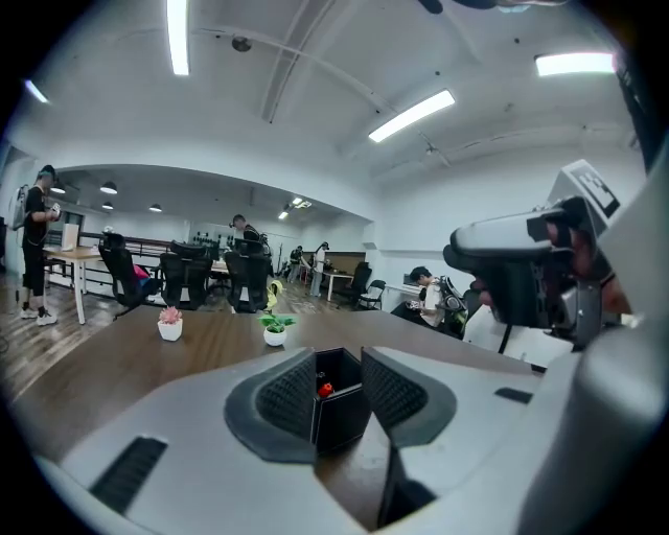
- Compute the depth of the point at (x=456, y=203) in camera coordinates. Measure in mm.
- About 2188 mm.
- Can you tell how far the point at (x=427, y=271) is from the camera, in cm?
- The camera is 196.1 cm from the point at (x=427, y=271).
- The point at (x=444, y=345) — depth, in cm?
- I'd say 52.0 cm.
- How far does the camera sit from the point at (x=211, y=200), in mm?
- Looks like 3813 mm.
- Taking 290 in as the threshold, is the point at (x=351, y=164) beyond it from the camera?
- no
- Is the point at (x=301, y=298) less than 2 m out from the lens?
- no
